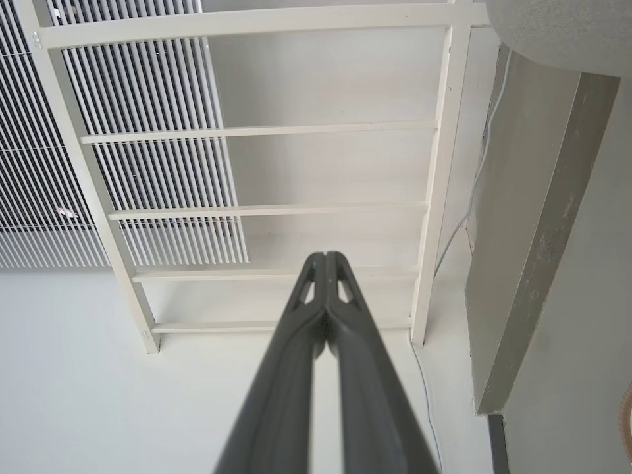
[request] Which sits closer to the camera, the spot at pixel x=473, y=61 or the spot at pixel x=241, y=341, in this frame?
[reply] the spot at pixel x=473, y=61
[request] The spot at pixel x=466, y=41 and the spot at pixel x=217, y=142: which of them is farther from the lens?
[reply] the spot at pixel x=217, y=142
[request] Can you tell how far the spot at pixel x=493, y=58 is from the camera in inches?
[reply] approx. 31.3 inches
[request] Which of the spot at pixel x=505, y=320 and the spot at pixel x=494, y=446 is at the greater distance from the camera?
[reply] the spot at pixel x=494, y=446
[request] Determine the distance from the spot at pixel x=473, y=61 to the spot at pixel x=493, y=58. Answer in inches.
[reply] approx. 1.9 inches
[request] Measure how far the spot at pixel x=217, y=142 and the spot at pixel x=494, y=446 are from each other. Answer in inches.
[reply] approx. 45.2 inches
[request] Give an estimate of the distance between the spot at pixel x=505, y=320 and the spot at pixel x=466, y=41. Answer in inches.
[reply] approx. 24.8 inches
